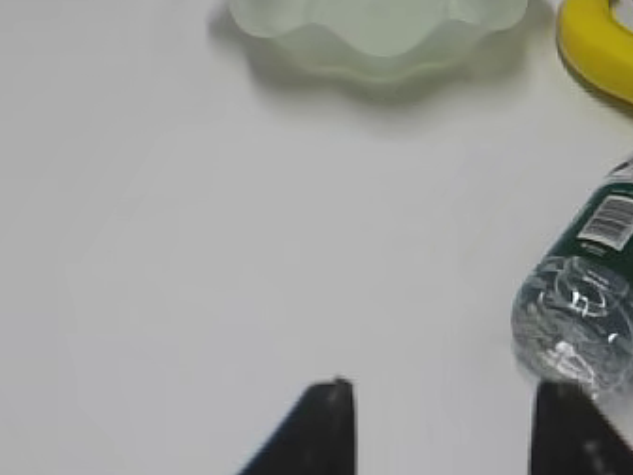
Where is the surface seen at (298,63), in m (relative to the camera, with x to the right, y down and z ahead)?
(-0.010, -0.101, 0.538)

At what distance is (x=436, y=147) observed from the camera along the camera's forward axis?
500 mm

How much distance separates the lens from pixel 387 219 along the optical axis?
0.467 meters

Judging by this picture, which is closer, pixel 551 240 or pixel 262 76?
pixel 551 240

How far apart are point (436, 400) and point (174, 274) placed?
5.55 inches

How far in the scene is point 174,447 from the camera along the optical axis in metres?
0.393

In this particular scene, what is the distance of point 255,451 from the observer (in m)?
0.389

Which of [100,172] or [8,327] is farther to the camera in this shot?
[100,172]

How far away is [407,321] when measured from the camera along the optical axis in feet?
1.395

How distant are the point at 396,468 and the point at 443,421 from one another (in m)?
0.029

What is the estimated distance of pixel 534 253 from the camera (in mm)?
446

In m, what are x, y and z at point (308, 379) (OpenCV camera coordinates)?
(-0.003, 0.062, 0.409)

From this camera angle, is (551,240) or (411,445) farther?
(551,240)

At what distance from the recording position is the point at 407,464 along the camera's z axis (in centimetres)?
37.9

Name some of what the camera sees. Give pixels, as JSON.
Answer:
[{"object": "water bottle", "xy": [626, 268]}]

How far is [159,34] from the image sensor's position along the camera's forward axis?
1.905ft

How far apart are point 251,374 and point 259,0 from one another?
0.262 meters
